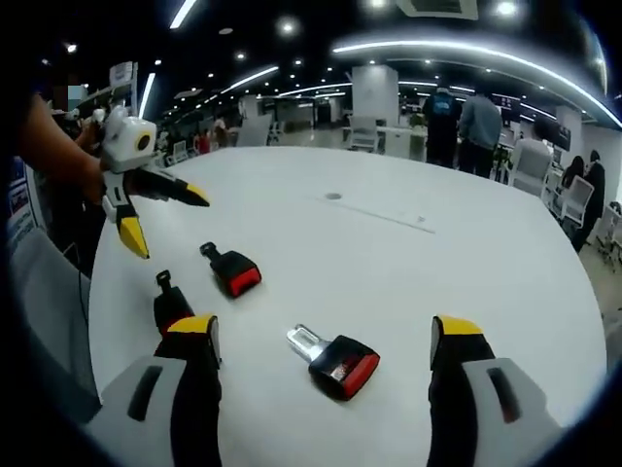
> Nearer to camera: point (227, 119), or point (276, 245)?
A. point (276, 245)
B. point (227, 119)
A.
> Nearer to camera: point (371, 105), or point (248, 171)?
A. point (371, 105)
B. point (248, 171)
B.
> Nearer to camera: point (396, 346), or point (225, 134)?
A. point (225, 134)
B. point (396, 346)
B.
